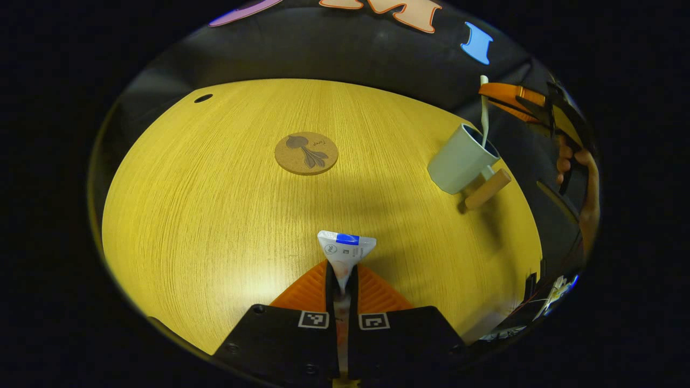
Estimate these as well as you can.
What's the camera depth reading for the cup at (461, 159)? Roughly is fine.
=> Its depth is about 7 inches.
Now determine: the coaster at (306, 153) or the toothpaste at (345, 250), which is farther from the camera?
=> The coaster lies farther out.
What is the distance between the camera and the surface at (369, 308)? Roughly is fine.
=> Somewhere near 3 inches.
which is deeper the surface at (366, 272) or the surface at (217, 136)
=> The surface at (217, 136), by depth.
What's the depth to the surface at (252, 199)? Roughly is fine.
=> Roughly 7 inches from the viewpoint.
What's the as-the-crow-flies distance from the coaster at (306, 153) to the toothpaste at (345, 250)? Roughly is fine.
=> Close to 6 inches.
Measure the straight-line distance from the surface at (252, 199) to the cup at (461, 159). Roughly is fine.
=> They're about 10 inches apart.
